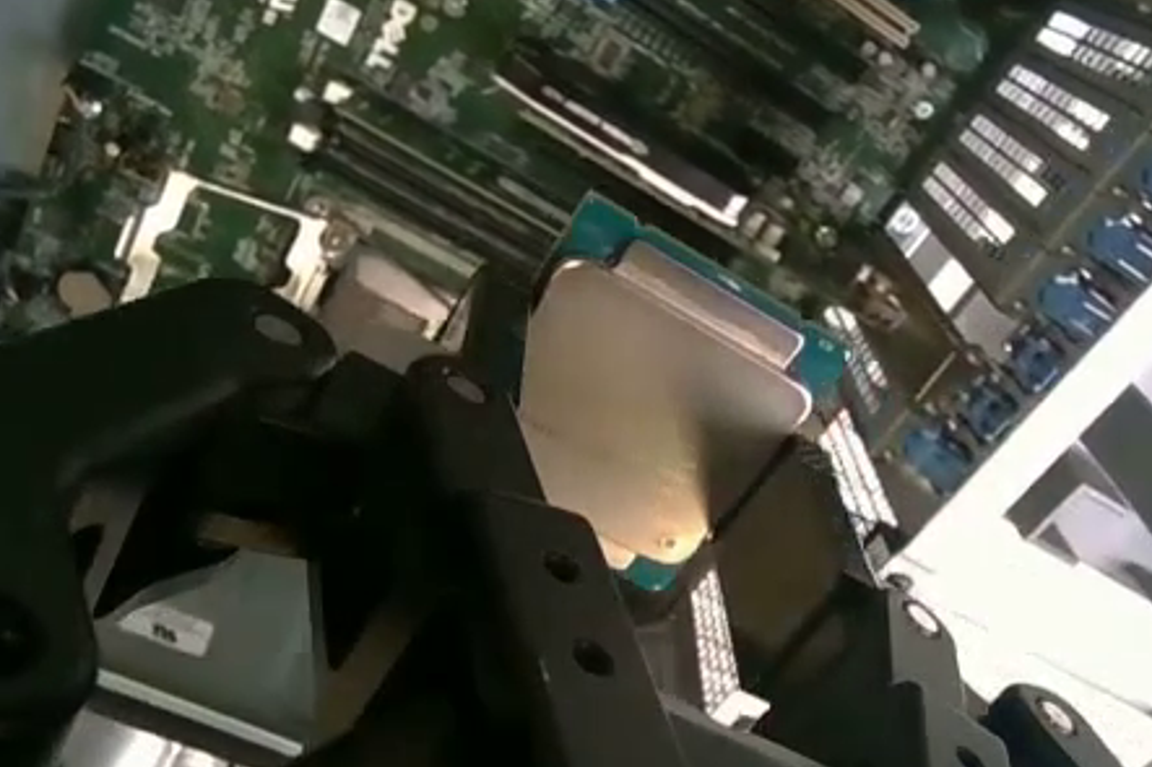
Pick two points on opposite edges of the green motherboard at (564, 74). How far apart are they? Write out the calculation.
Physical size: about 32.7 cm
Opposite edges: (74, 74), (973, 74)
Size in pixels = 973 - 74 = 899 px
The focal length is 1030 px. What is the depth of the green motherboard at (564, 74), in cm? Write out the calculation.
Distance from the camera = focal length * physical size / size in pixels = 1030 * 32.7 / 899 = 37.5 cm
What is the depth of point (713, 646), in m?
0.41
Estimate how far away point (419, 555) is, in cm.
9.1
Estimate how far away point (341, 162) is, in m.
0.39
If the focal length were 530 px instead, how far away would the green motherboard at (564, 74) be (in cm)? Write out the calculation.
Distance from the camera = focal length * physical size / size in pixels = 530 * 32.7 / 899 = 19.3 cm
